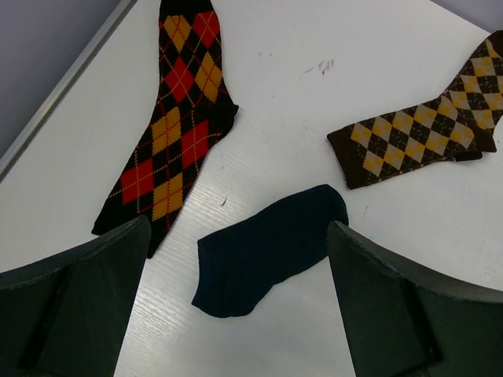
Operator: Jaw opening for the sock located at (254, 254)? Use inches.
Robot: Somewhere near 3.0in.
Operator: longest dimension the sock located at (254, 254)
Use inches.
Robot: 7.1in end to end.
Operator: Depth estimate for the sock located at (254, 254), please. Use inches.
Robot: 13.0in.
